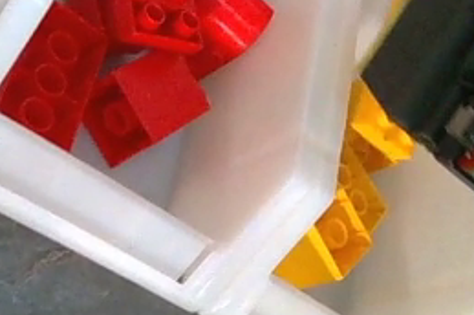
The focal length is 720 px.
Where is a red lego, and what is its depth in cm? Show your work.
Location: (152, 96)
Edge pixels: (90, 134), (190, 74)
Span in pixels = sqrt((190 - 90)**2 + (134 - 74)**2) = 117 px
Physical span ~ 4.8 cm
Depth = focal length * physical span / span in pixels = 720 * 4.8 / 117 = 29.5 cm
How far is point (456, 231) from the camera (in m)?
0.34
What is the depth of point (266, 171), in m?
0.27
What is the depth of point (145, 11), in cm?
26.7
